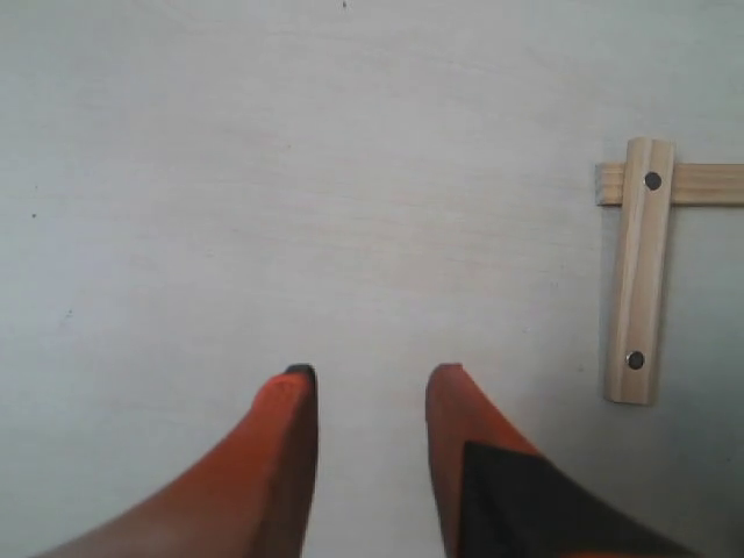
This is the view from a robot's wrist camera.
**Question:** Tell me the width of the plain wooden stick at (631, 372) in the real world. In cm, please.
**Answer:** 1.9 cm

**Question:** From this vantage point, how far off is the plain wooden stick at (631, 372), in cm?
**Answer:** 23.5 cm

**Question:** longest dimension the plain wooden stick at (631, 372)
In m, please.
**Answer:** 0.110 m

